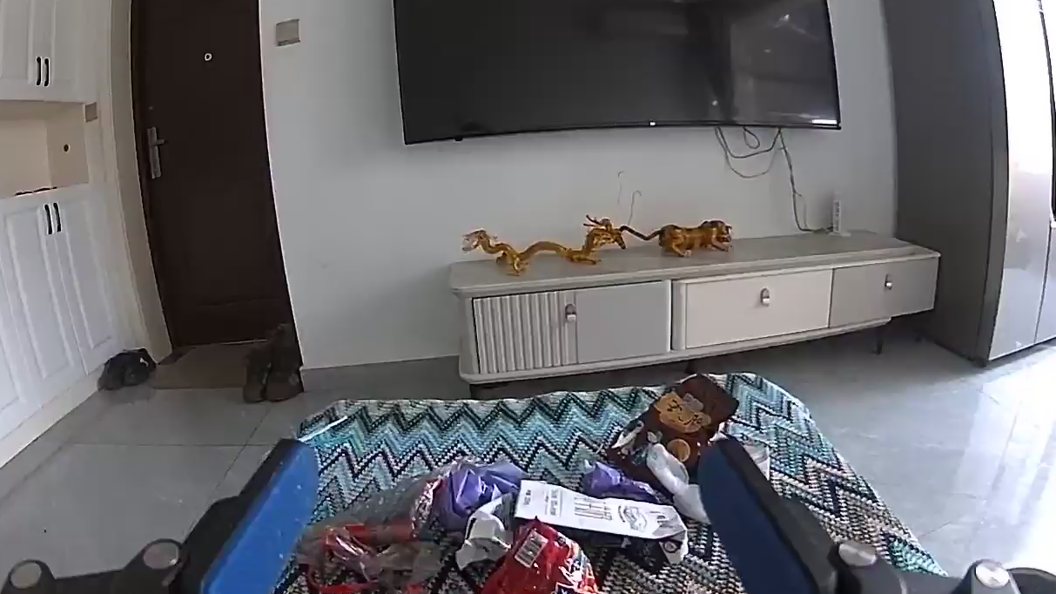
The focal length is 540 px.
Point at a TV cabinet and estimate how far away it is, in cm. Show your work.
Position in the image: (691, 301)
Edges: (692, 254), (701, 356)
Span in the image = √((701 - 692)² + (356 - 254)²) = 102 px
Actual span ≈ 31.8 cm
Distance = focal length × actual span / span in the image = 540 × 31.8 / 102 = 168.4 cm
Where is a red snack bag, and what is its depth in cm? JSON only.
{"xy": [548, 580], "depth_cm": 31.2}
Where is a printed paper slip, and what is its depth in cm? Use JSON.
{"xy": [595, 508], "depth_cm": 38.0}
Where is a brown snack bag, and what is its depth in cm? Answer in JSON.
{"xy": [682, 415], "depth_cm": 49.4}
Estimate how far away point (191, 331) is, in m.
2.365
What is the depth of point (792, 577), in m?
0.068
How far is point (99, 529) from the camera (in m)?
1.031
